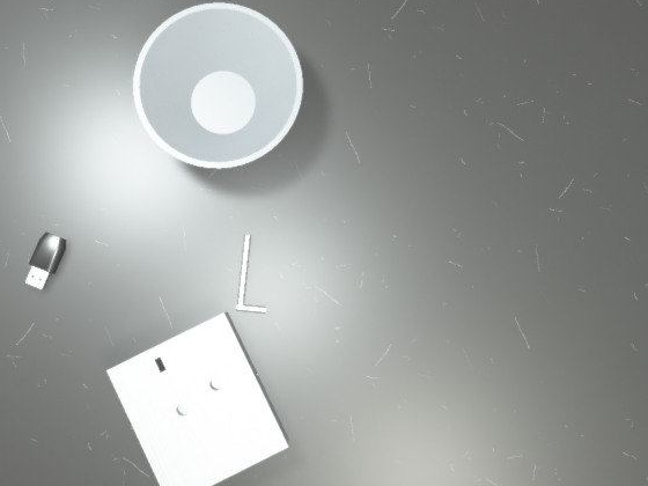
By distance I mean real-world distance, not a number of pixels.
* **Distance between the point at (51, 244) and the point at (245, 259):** 0.13 m
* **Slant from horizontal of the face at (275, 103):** 55°
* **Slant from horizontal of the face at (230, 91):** 0°
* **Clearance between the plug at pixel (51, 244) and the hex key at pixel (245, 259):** 0.12 m
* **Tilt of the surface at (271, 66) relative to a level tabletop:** 55°
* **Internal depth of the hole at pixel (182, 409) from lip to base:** 0.01 m
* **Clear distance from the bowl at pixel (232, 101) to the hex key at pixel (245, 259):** 0.06 m
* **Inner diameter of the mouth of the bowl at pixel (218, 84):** 0.10 m
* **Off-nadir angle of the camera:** 6°
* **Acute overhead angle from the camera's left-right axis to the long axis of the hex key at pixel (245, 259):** 85°
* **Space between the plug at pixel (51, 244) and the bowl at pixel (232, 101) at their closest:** 0.10 m
